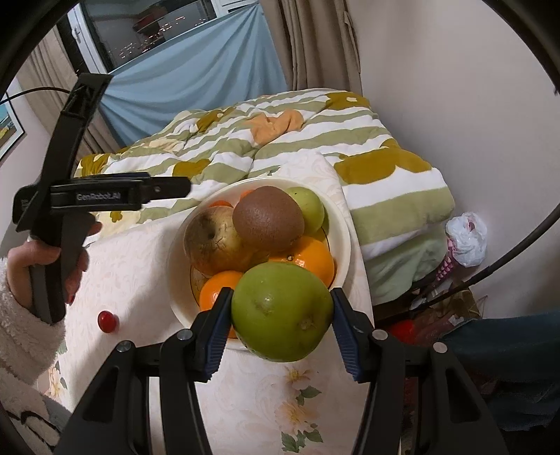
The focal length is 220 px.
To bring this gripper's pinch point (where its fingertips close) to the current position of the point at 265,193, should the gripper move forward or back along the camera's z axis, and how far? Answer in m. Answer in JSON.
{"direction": "forward", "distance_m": 0.043}

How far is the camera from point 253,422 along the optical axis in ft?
0.473

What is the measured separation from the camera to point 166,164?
73.8 centimetres

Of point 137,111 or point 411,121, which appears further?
point 137,111

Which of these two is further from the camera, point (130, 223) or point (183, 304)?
point (130, 223)

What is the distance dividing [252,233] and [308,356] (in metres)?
0.120

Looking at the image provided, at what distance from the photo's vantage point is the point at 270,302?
0.288 ft

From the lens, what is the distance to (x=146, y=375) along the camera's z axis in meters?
0.061

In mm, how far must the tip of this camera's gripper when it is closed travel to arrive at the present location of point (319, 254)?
56

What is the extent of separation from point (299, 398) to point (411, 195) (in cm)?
39.5

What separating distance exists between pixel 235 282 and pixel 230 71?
143.9 centimetres

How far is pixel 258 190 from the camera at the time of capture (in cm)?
17.8

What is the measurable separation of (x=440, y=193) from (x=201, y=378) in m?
0.478

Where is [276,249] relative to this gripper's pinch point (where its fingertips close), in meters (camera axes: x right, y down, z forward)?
(-0.004, -0.029, 0.036)

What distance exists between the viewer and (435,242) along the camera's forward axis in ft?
1.438

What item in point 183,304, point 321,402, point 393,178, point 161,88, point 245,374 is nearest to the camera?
point 321,402

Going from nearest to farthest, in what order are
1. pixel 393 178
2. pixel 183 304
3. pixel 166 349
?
pixel 166 349, pixel 183 304, pixel 393 178

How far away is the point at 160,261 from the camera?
27.4cm

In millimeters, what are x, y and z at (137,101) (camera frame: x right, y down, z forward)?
(-1011, -973, 1025)

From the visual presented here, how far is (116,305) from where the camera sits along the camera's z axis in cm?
24.9

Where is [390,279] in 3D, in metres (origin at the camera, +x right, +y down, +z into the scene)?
(0.284, 0.104, 0.498)

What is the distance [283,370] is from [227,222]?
146 millimetres

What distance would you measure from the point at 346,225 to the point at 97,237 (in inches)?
36.89

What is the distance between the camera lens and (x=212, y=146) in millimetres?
788

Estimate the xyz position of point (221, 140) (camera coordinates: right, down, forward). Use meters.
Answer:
(-0.235, -0.393, 0.770)

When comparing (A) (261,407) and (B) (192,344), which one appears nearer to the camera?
(B) (192,344)

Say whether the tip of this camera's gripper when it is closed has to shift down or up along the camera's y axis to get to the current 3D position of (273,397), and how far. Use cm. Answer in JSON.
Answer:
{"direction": "down", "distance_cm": 10.7}
